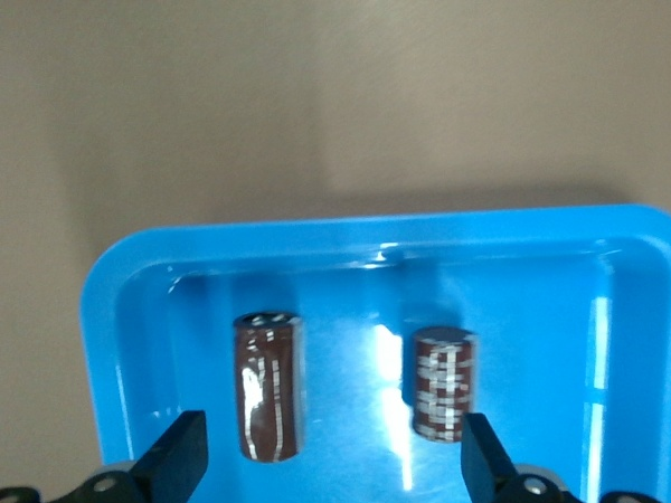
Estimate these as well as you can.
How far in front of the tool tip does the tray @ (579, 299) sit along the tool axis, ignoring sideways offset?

2.1 inches more.

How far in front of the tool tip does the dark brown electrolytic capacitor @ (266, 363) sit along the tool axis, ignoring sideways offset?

0.6 inches more.

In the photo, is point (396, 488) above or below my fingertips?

Point (396, 488) appears below the fingertips in the photo.

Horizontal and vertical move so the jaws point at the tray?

Slide 4.7 inches right and 1.8 inches up.

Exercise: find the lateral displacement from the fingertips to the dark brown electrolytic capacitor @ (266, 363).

Maybe 1.1 inches left.

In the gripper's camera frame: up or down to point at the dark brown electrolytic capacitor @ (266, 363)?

Up, as the camera sees it.

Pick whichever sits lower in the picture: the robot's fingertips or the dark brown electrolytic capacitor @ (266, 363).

In the picture, the robot's fingertips appear lower than the dark brown electrolytic capacitor @ (266, 363).

